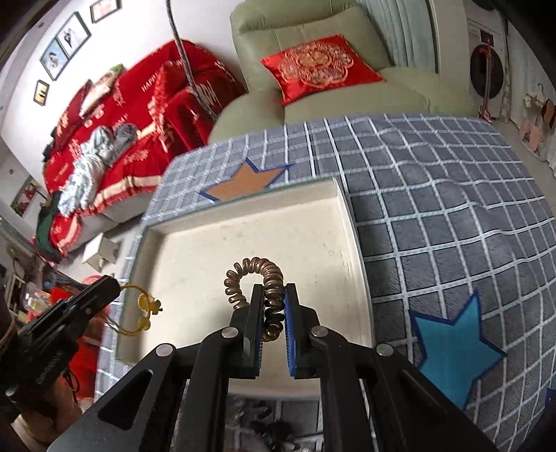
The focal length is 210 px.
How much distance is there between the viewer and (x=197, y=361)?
5.7 cm

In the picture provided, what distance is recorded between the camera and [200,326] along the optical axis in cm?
21.3

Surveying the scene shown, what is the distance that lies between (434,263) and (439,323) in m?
0.061

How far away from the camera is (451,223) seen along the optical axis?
17.8cm

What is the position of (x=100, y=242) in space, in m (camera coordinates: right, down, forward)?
(-1.246, 0.035, 1.190)

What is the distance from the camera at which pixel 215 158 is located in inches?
15.66

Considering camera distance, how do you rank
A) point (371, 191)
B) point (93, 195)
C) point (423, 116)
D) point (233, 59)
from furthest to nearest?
point (233, 59)
point (93, 195)
point (423, 116)
point (371, 191)

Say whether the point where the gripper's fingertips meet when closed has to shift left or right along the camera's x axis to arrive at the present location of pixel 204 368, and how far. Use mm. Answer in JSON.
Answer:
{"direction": "left", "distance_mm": 22}

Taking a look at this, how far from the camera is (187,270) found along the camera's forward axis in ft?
0.853

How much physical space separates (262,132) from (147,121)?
1290 millimetres

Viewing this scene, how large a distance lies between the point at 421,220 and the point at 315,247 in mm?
126

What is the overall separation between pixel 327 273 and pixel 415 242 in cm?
10.0

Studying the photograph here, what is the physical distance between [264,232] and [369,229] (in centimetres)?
12.0

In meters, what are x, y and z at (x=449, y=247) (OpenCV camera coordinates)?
(0.186, 0.010, 0.168)

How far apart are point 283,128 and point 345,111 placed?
292 mm

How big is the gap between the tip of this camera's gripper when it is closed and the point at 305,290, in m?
0.079

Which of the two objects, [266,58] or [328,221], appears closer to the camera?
[328,221]

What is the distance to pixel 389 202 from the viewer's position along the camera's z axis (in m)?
0.221

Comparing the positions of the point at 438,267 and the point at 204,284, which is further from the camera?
the point at 204,284

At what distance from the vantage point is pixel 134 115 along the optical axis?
3.678 ft

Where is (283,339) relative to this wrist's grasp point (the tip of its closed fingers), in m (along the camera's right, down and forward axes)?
(0.009, 0.057, 0.052)

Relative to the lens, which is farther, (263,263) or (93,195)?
(93,195)

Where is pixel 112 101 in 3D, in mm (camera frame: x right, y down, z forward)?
(-1195, -1022, 1014)

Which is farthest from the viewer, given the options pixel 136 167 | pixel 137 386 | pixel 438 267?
pixel 136 167

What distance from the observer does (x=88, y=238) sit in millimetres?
1283

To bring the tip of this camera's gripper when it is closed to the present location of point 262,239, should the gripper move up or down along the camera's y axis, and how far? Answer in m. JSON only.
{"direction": "up", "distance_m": 0.034}

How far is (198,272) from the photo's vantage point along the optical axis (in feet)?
0.826
